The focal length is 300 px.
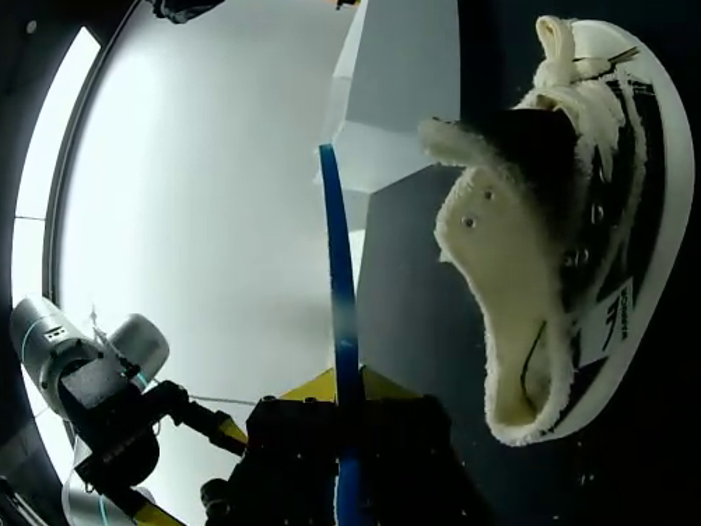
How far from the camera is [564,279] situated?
7.7cm

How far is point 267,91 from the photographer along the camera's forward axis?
1.327 m

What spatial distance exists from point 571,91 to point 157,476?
228.8cm

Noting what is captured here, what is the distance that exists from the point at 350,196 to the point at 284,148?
1.396ft

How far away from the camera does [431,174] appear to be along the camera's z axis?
0.385m

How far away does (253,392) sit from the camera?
5.080 ft

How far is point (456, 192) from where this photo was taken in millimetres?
148

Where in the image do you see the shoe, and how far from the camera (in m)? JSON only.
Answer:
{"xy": [602, 213], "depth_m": 0.076}

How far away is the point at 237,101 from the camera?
131.1cm

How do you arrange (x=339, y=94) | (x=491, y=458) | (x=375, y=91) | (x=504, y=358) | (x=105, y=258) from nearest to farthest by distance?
(x=504, y=358), (x=491, y=458), (x=375, y=91), (x=339, y=94), (x=105, y=258)

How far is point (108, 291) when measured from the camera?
128.5 centimetres

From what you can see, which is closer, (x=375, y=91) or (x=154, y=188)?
(x=375, y=91)

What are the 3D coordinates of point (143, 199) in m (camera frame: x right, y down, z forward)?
(-1.121, -0.346, 1.289)

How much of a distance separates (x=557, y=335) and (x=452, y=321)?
22.1 centimetres

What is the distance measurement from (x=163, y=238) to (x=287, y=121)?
2.952 feet

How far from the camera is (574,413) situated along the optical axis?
104mm

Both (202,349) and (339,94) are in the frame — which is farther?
(202,349)

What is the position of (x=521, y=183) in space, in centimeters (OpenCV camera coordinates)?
(5.0, -2.3, 7.4)
